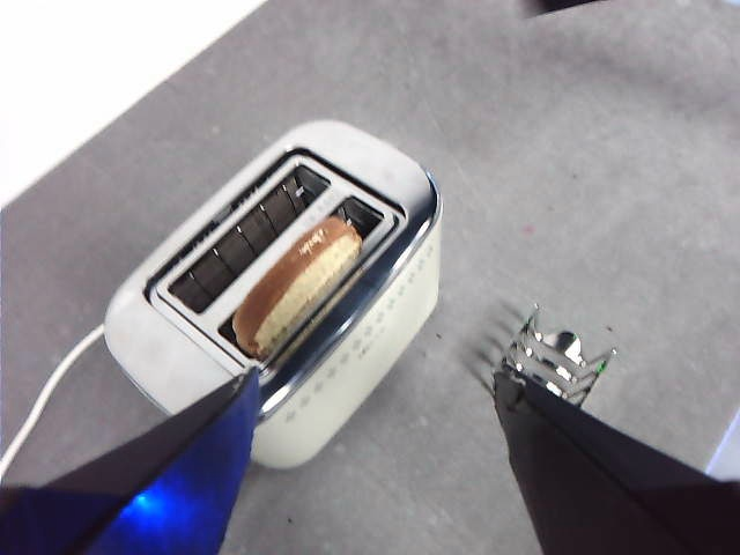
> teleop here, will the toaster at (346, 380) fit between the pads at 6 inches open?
no
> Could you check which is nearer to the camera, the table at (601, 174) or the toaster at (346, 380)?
Looks like the toaster.
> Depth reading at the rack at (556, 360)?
Roughly 19.8 inches from the viewpoint.
